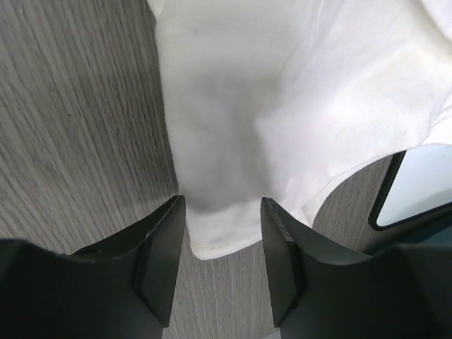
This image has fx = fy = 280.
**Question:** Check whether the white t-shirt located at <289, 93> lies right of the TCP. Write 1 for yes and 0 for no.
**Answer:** 1

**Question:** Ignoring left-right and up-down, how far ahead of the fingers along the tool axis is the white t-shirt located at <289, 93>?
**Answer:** 1.5 inches

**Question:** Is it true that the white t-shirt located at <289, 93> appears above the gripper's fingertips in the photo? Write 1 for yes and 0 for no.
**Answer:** 1

